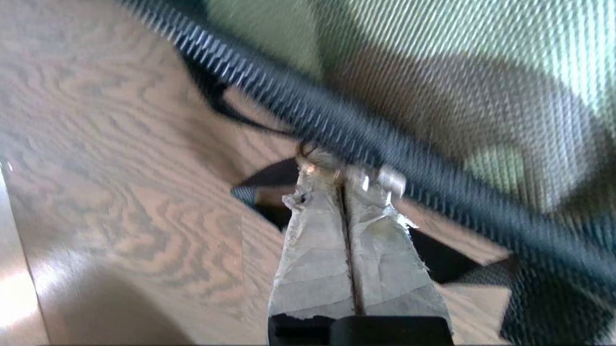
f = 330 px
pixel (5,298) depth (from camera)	63.9 cm
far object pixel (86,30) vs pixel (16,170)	Pixel (16,170)
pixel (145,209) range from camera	37.1 cm
